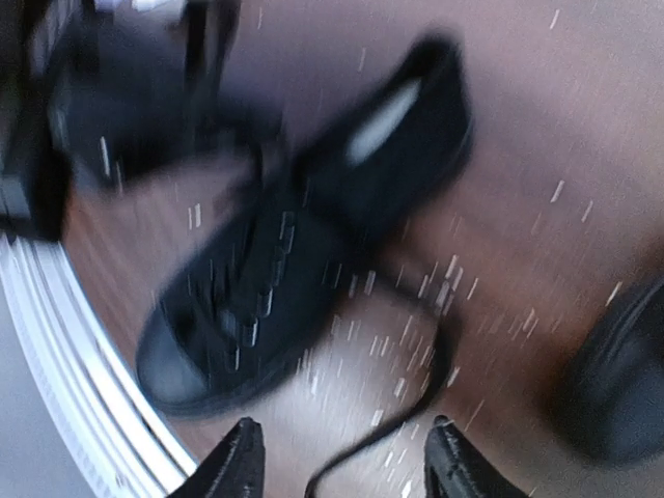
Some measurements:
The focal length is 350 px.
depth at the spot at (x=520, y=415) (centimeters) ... 15.4
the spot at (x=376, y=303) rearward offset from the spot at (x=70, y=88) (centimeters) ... 11.4
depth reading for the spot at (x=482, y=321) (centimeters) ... 17.1
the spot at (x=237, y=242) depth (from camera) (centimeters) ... 16.7
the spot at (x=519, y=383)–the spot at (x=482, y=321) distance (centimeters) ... 4.0
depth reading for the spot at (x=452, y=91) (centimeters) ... 14.6
